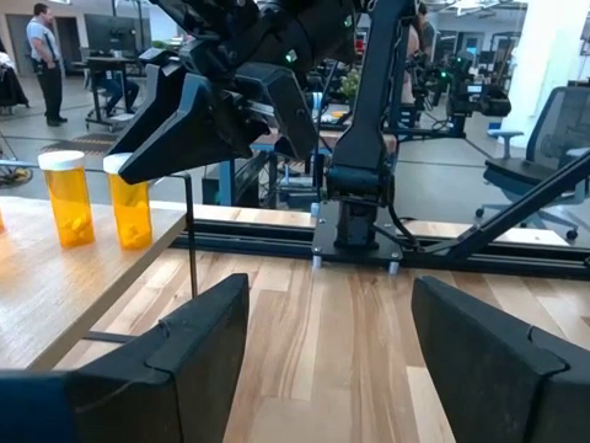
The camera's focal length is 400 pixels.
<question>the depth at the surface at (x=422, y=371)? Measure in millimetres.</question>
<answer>374</answer>
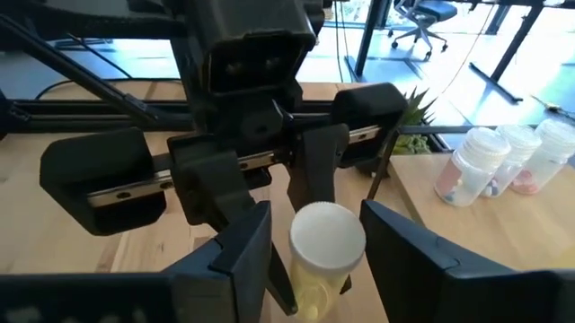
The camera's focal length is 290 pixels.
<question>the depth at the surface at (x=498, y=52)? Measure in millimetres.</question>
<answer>3140</answer>
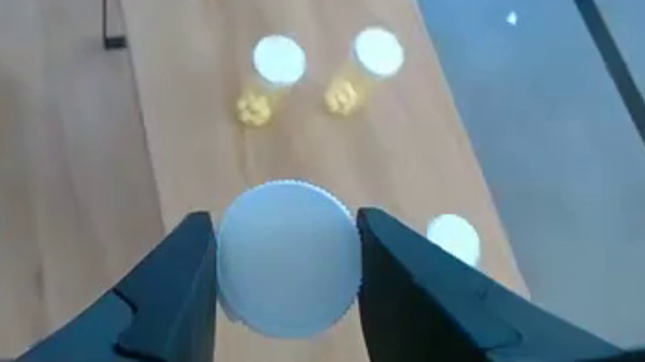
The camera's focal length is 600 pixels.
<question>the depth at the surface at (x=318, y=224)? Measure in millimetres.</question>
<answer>102</answer>
